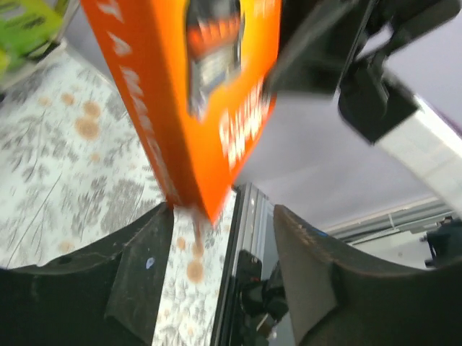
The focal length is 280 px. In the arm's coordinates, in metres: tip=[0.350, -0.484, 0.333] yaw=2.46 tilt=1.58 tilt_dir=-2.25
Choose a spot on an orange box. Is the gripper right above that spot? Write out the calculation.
Orange box: at (190, 61)
Spot straight below the gripper: (29, 312)
Error right in the image: about -0.065 m (measured parallel to the ground, though from here the point appears right of the landing spot)
Error up in the image: about 0.001 m
Image right, in the arm's axes = (cos(yaw), sin(yaw)) = (cos(2.46), sin(2.46)) = (-0.777, 0.630)
Image up, in the arm's axes = (-sin(yaw), cos(yaw)) = (-0.630, -0.777)
Move = error right * image right + error up * image up = -0.065 * (-0.777, 0.630) + 0.001 * (-0.630, -0.777) = (0.050, -0.042) m
New position = tip + move = (0.350, -0.484) + (0.050, -0.042) = (0.400, -0.526) m
Distance to move = sqrt(0.050^2 + (-0.042)^2) = 0.065 m
Lined up (within 0.02 m)? 0.065 >= 0.02, so no
